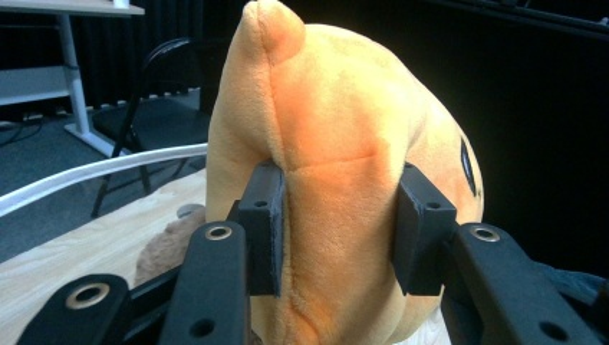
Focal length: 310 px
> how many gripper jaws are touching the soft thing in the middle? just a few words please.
two jaws
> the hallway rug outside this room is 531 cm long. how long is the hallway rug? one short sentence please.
the hallway rug is 531 cm long.
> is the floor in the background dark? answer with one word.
yes
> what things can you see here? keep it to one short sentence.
there's an orange plush toy held by a black gripper, a brown fuzzy thing on a wooden table, a dark chair and a white desk.
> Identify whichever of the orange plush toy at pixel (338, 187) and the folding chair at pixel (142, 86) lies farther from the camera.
The folding chair is the farther one.
